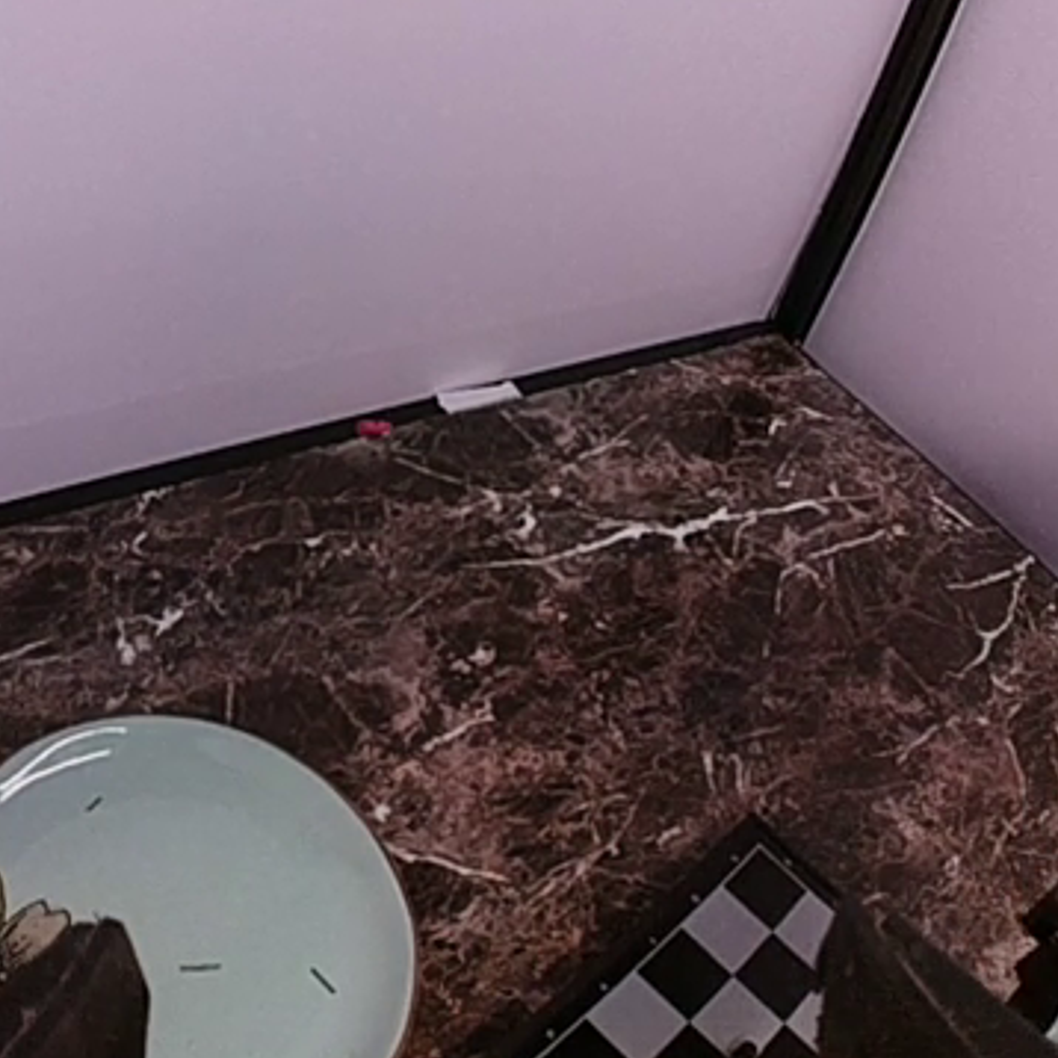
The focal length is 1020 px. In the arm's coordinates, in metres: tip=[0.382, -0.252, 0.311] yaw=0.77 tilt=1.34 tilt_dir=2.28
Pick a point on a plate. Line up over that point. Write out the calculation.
Plate: at (258, 899)
Going straight down, the gripper lands: below the image
Error right in the image ≈ -0.018 m
Error up in the image ≈ 0.143 m
Image right, in the arm's axes = (cos(yaw), sin(yaw)) = (cos(0.77), sin(0.77)) = (0.718, 0.696)
Image up, in the arm's axes = (-sin(yaw), cos(yaw)) = (-0.696, 0.718)
Move = error right × image right + error up × image up = -0.018 × (0.718, 0.696) + 0.143 × (-0.696, 0.718) = (-0.112, 0.090) m
Target = tip + move = (0.382, -0.252) + (-0.112, 0.090) = (0.270, -0.162) m
Length of the move = √((-0.112)² + 0.090²) = 0.144 m
Lined up to begin with (within 0.02 m)? 0.144 ≥ 0.02, so no
